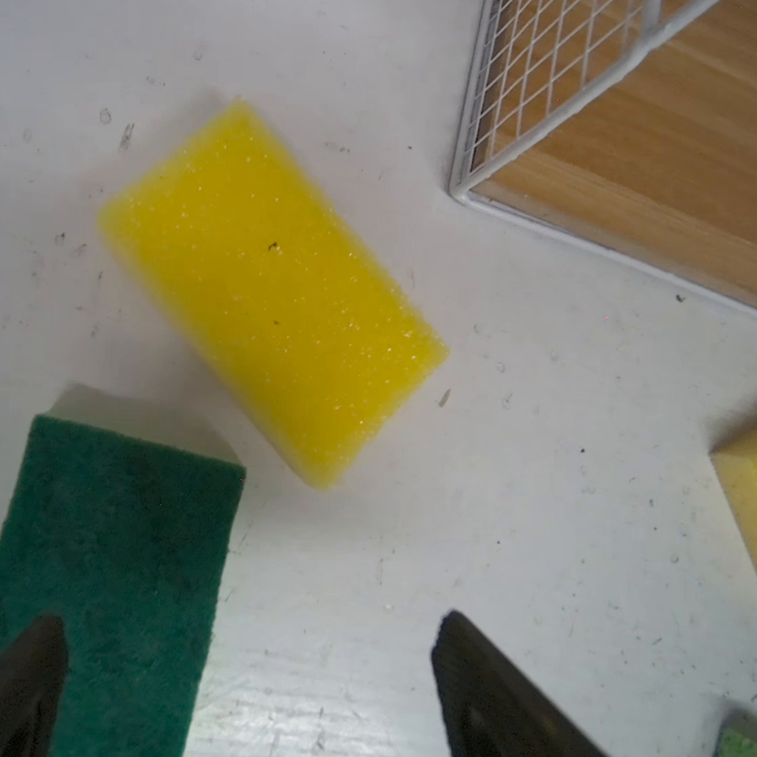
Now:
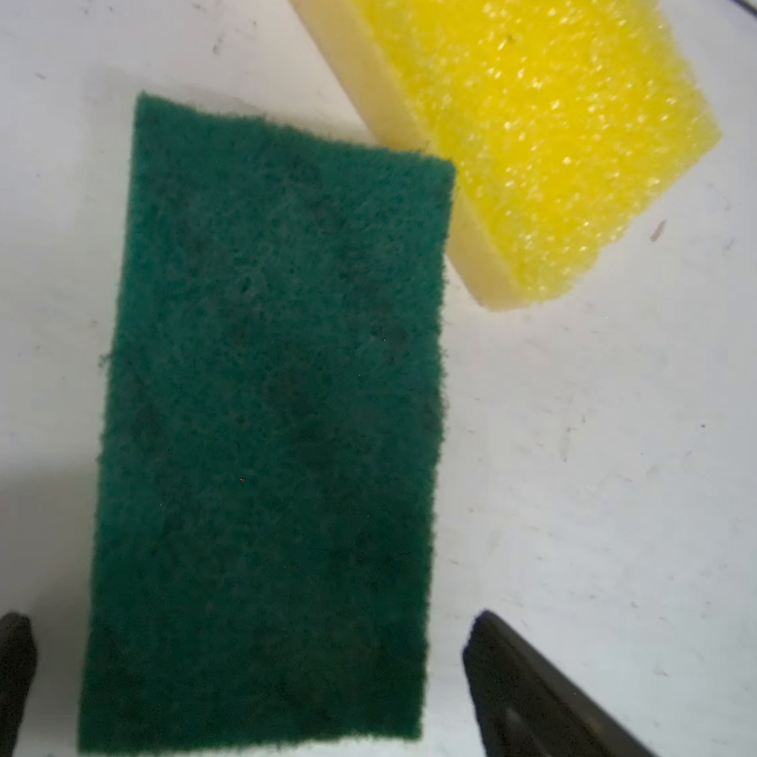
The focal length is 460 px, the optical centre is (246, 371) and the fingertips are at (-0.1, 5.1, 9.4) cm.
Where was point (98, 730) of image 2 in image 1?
out of view
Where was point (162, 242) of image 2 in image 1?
[32, 509]
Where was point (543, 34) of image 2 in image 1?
[305, 312]
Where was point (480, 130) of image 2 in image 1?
[266, 381]
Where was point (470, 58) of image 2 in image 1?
[255, 339]
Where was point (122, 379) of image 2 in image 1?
out of view
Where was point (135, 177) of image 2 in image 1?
[23, 467]
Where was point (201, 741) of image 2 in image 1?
out of view
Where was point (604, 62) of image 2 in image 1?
[353, 319]
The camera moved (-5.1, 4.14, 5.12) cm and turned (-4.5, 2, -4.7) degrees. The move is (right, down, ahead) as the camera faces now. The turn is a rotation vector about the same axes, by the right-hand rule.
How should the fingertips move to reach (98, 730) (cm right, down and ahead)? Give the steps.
Same point in image 1: out of view, so can't triangulate
Depth by eye ≈ 8.1 cm
Right of the camera ≈ -2.6 cm
Down from the camera ≈ 5.9 cm
From the fingertips = (right, down, depth) - fingertips = (-2.6, 5.9, 8.1) - (-0.1, 5.1, 9.4) = (-2.5, 0.8, -1.3) cm
Would the fingertips close on that exact spot? maybe
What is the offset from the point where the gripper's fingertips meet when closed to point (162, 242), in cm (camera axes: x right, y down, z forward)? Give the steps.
Same point in image 1: (32, 509)
Lens distortion: small, but non-square pixels can throw off triangulation
Depth by eye ≈ 8.5 cm
Right of the camera ≈ -1.5 cm
Down from the camera ≈ -2.2 cm
From the fingertips = (right, down, depth) - fingertips = (-1.5, -2.2, 8.5) - (-0.1, 5.1, 9.4) = (-1.4, -7.3, -0.9) cm
Would the fingertips close on that exact spot? no
